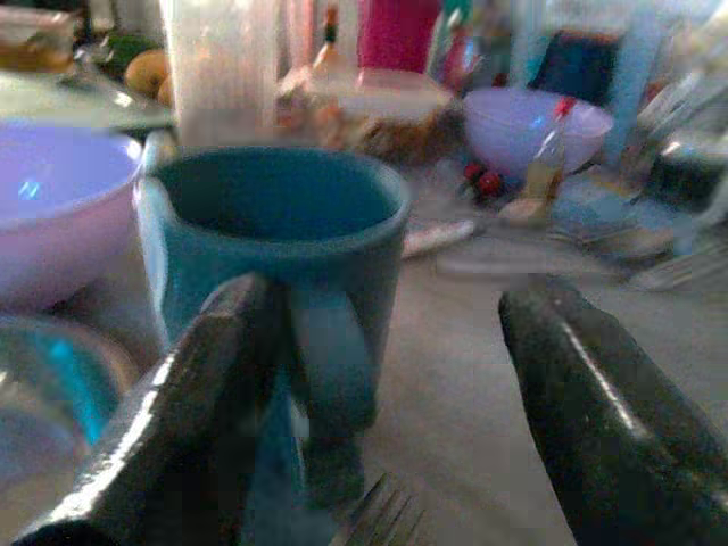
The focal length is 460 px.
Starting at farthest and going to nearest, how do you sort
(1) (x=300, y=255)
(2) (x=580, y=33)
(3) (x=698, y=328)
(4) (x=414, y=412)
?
(2) (x=580, y=33), (3) (x=698, y=328), (4) (x=414, y=412), (1) (x=300, y=255)

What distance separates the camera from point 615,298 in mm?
237

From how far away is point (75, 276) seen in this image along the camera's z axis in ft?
0.631

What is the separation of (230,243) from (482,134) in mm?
327

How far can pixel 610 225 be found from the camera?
1.007ft

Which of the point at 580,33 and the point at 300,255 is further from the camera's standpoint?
the point at 580,33

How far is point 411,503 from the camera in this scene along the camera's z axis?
0.403 ft

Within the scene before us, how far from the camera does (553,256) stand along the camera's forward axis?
0.892 ft

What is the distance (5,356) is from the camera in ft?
0.469

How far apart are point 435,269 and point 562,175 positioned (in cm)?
17.0

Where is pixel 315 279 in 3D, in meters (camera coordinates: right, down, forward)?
(-0.011, 0.003, 0.104)

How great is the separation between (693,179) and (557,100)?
0.476 ft

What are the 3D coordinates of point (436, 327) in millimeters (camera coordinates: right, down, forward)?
(32, 27, 201)

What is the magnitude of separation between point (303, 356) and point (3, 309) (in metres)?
0.148

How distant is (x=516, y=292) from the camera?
0.293 ft

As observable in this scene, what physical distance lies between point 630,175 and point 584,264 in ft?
0.631

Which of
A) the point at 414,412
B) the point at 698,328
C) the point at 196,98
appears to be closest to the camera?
the point at 414,412

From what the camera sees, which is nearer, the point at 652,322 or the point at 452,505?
the point at 452,505

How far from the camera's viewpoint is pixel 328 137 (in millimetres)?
399

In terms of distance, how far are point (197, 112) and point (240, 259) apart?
0.300 m

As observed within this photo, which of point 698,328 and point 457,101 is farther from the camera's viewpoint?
point 457,101

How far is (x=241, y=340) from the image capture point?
0.072m

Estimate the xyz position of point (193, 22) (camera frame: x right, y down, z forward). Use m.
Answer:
(-0.120, -0.174, 0.326)
